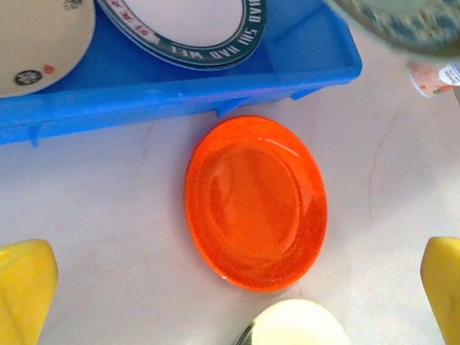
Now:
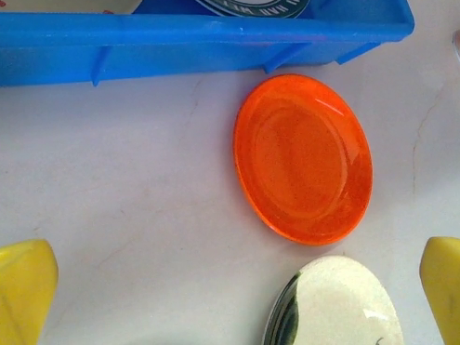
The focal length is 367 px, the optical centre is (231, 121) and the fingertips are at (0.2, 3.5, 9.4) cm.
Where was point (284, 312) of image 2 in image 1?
out of view
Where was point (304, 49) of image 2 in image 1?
[253, 97]
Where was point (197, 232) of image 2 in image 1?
[148, 289]
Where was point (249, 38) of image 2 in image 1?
[190, 100]
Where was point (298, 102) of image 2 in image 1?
[251, 145]
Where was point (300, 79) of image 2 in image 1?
[253, 121]
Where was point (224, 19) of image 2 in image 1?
[162, 87]
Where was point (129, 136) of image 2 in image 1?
[74, 194]
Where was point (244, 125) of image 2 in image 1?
[196, 173]
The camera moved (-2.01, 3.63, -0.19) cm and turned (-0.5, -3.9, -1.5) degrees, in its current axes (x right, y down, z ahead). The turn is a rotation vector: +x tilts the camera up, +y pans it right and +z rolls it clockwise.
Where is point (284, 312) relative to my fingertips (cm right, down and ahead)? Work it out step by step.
Same point in image 1: out of view, so can't triangulate
Estimated depth ≈ 27.3 cm
Right of the camera ≈ 4.0 cm
Down from the camera ≈ 14.4 cm
Offset = (right, down, depth) − fingertips = (4.0, 14.4, 27.3) − (0.2, 3.5, 9.4) = (3.8, 10.9, 17.9) cm
Is that point where the fingertips would close? no
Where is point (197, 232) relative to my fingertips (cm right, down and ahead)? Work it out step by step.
Same point in image 1: (148, 289)
Lens distortion: small
With the camera's turn undone = (148, 289) rotated by (0.5, 3.9, 1.5) degrees = (170, 281)
Disparity in y = 281 − 232 = 49 px
Pixels from centre = 281 − 121 = 160 px
Depth = (focal length × move down − pixels from centre × move ahead) / disparity = (367 × 3.63 − 160 × (-0.19)) / 49 = (1332.21 − (-30.4)) / 49 = 1362.61 / 49 = 27.8 cm
Right of the camera = (x − centre x) × depth / focal length = (197 − 231) × 27.8 / 367 = -2.6 cm
Down from the camera = (y − centre y) × depth / focal length = (232 − 121) × 27.8 / 367 = 8.4 cm
Offset = (right, down, depth) − fingertips = (-2.6, 8.4, 27.8) − (0.2, 3.5, 9.4) = (-2.8, 4.9, 18.4) cm
Is that point where the fingertips would close? no
